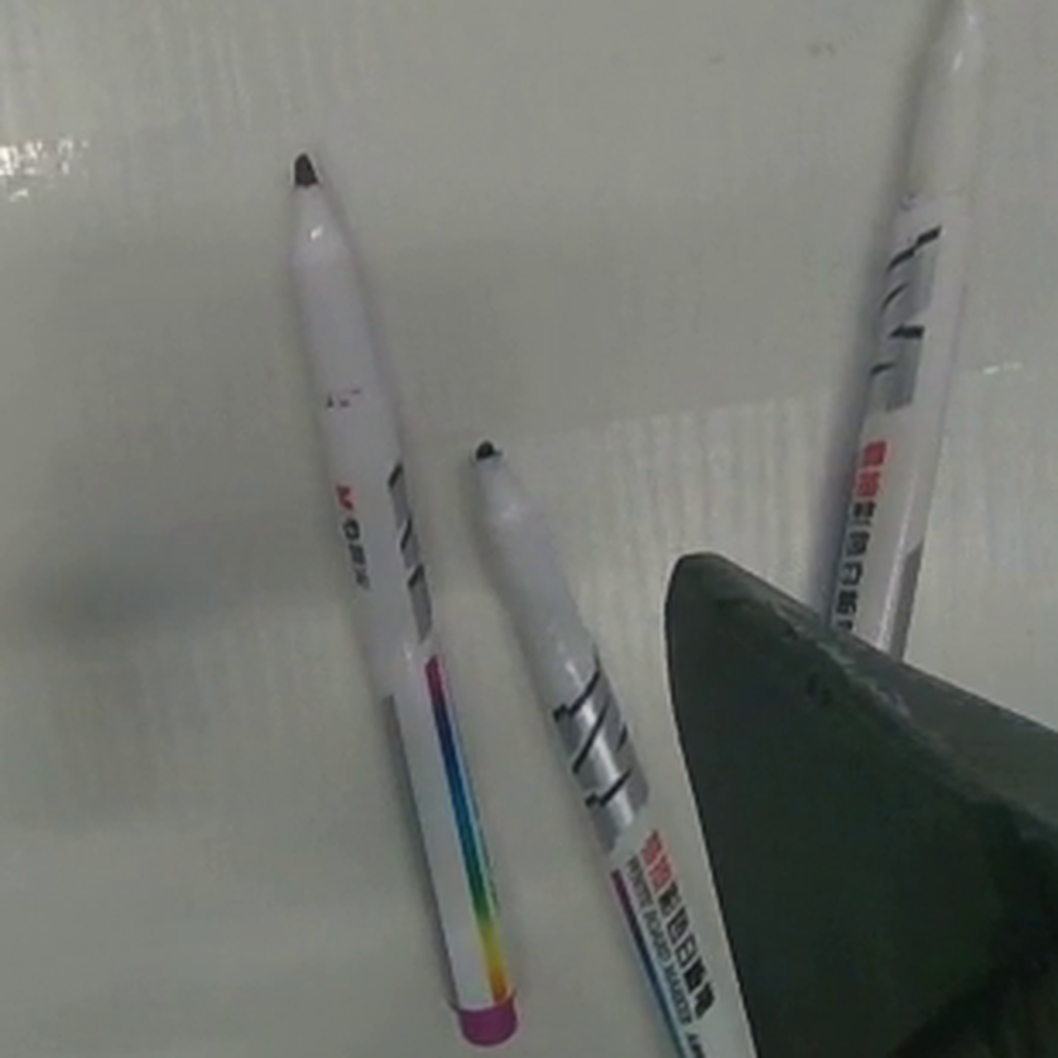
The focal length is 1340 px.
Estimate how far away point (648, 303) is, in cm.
18.2
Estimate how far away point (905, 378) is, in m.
0.183
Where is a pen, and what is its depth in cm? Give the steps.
Location: (364, 446)
Edge pixels: (299, 160), (485, 1041)
Span in the image = sqrt((485 - 299)^2 + (1041 - 160)^2) = 900 px
Real span ≈ 13.2 cm
Depth = focal length * real span / span in the image = 1340 * 13.2 / 900 = 19.7 cm
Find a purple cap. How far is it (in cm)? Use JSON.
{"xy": [491, 1022], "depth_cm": 19.7}
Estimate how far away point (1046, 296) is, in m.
0.183
